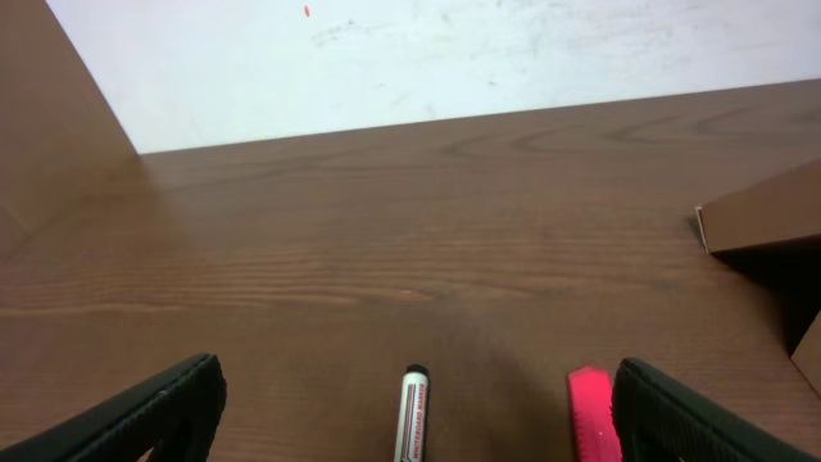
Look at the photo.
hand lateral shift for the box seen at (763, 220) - right: 21.9 cm
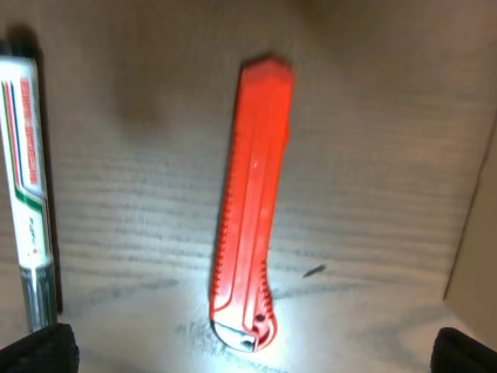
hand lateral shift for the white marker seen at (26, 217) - left: 10.0 cm
